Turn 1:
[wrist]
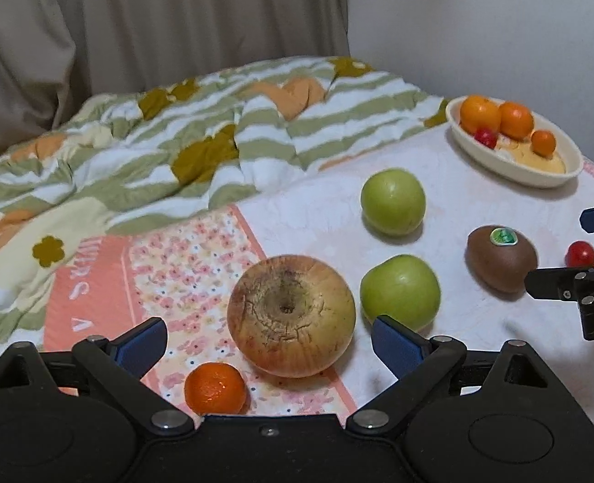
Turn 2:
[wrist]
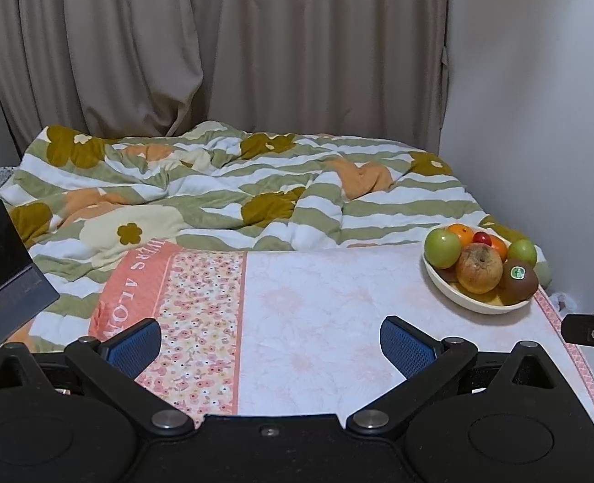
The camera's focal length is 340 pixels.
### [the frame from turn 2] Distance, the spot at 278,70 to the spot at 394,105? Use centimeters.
58.0

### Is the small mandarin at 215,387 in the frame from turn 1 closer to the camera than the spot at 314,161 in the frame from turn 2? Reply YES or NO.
YES

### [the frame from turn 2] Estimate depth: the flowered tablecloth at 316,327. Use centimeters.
40.6

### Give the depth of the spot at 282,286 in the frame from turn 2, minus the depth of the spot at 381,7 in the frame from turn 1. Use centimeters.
-58.7

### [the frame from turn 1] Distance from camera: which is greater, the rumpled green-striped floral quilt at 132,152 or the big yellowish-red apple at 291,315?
rumpled green-striped floral quilt

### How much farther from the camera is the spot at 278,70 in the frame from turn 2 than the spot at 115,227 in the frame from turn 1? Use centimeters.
78.9

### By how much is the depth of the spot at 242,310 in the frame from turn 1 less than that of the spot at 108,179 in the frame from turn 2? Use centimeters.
78.4

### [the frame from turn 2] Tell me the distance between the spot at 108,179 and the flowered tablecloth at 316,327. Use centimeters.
88.8

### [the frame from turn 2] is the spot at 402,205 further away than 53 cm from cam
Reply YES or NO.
YES

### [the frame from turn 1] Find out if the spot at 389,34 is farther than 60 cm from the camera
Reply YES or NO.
YES

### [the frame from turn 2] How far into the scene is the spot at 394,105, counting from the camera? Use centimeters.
153.1

